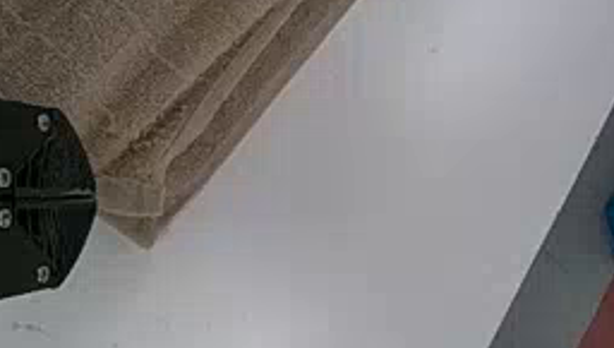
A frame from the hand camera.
Query: Find the real distance, not the image one, between the point at (591, 342) and the point at (142, 330).
Result: Roughly 83.9 inches
Query: From the camera, how far is the point at (591, 342)?
Result: Roughly 78.4 inches
Query: What's the straight distance from the point at (178, 34) over to the point at (178, 344)?
Result: Roughly 6.8 inches
Query: Between the point at (142, 330) and the point at (437, 265), which is nearer the lens?
Result: The point at (142, 330)
Query: what depth is the point at (476, 147) at
Result: Roughly 15.6 inches
Query: Depth difference? the point at (329, 253) vs. the point at (178, 34).
Result: Roughly 4.3 inches
